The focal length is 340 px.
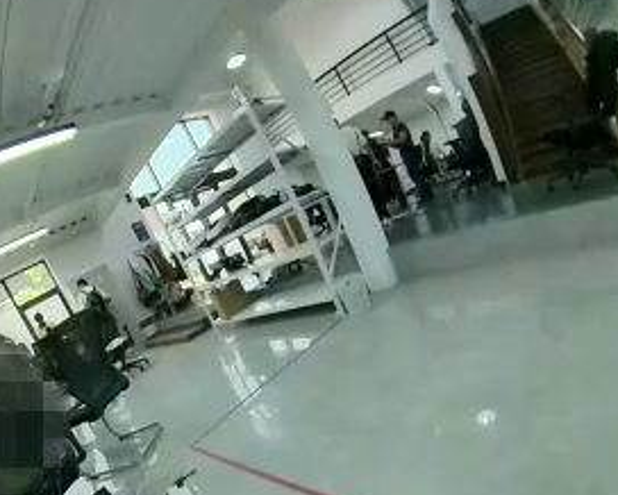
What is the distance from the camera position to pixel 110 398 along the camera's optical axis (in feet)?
5.39

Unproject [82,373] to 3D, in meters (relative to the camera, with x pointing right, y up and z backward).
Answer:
(-1.247, -0.648, -1.538)

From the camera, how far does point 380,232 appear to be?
3.12 m

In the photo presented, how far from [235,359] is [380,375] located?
60.97 inches

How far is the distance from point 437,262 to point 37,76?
348.6 centimetres

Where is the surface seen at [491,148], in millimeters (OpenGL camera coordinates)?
(2039, 1163, -3970)

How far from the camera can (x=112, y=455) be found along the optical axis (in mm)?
1725

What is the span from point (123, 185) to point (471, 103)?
184.20 inches

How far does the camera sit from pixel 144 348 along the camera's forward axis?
488.7 cm

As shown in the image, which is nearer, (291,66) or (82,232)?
(291,66)

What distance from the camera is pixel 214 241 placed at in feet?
11.87

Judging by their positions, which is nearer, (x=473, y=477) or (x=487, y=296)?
(x=473, y=477)

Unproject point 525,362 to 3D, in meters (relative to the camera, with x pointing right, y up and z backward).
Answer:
(0.912, -0.403, -1.324)

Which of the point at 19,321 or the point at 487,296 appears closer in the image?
the point at 487,296

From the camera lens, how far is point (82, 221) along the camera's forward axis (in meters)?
4.69

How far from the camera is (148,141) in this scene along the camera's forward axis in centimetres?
428.6

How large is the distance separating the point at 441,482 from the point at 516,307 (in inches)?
48.83

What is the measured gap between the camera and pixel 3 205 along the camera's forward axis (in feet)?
10.97

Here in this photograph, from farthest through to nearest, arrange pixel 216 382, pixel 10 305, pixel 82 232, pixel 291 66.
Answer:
pixel 82 232, pixel 10 305, pixel 291 66, pixel 216 382

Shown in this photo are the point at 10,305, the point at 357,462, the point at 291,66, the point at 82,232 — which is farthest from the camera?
the point at 82,232

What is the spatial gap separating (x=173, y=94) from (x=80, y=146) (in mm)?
1219

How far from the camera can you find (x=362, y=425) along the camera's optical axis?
1298 mm

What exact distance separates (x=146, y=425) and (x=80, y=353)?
0.87 m
